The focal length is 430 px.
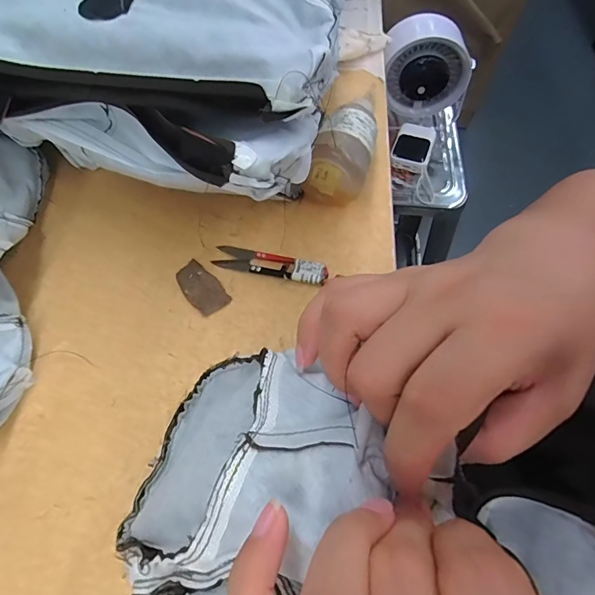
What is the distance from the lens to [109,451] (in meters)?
0.33

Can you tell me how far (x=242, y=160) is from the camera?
0.25 metres

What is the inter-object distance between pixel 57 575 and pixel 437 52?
78.6 cm

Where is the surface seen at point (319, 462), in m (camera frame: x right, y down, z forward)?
(0.008, 0.059, 0.168)

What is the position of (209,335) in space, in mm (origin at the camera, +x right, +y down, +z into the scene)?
(-73, 29, 364)

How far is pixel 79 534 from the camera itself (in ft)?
1.00

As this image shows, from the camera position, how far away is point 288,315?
14.63 inches

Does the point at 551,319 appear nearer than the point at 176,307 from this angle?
Yes

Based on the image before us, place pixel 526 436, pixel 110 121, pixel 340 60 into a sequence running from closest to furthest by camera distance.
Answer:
pixel 526 436
pixel 110 121
pixel 340 60

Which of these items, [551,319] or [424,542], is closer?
[424,542]

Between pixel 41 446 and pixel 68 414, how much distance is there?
0.03 meters

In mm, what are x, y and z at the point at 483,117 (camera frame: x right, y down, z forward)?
(677, -656, 1523)

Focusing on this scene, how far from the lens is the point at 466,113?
147.8 centimetres

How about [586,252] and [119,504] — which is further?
[119,504]

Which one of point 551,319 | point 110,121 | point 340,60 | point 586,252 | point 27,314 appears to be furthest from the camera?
point 340,60

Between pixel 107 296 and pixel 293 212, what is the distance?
18.6 centimetres

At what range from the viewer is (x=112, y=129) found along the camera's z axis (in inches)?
13.20

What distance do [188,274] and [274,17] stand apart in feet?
0.71

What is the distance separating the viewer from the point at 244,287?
380mm

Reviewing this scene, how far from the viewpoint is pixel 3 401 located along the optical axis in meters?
0.33

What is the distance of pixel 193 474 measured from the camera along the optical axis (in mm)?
208

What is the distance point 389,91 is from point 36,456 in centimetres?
72.7

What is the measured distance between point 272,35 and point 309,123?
6.3 cm
